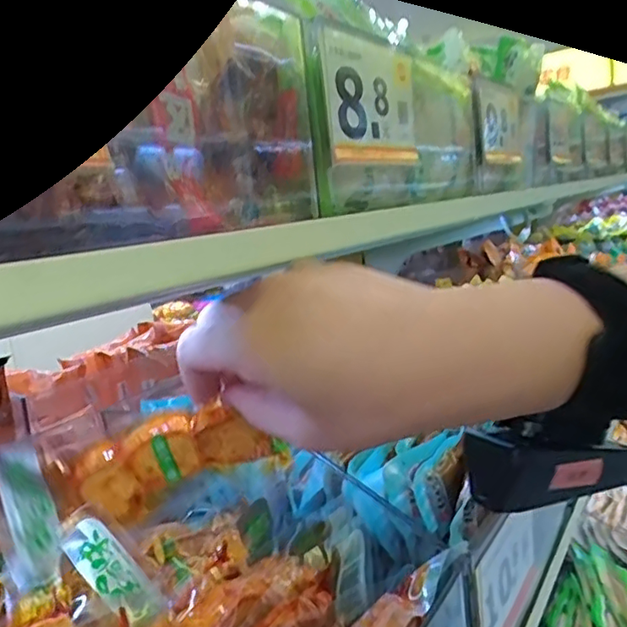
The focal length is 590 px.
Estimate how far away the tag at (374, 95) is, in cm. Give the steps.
Edges: (364, 38), (373, 163)
Actual size ≈ 6.4 cm
Size in the image = √((373 - 364)² + (163 - 38)²) = 125 px
Depth = focal length · actual size / size in the image = 590 · 6.4 / 125 = 30.2 cm
